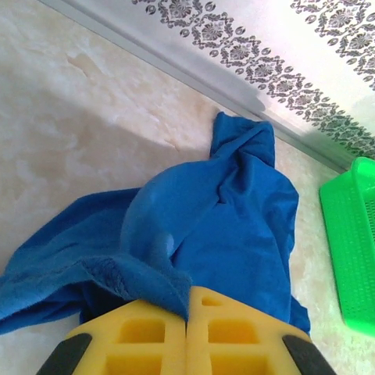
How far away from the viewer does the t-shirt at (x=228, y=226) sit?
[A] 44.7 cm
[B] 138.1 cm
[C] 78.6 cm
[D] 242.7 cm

A

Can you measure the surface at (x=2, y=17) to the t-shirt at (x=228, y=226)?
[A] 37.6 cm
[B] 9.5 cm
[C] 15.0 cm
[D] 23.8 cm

A

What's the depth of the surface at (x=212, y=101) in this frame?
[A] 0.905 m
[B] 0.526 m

B

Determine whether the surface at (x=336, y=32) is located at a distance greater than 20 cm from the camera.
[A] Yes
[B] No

A

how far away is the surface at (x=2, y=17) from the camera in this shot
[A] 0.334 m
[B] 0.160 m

A

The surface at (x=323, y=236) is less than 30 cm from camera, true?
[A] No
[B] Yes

A

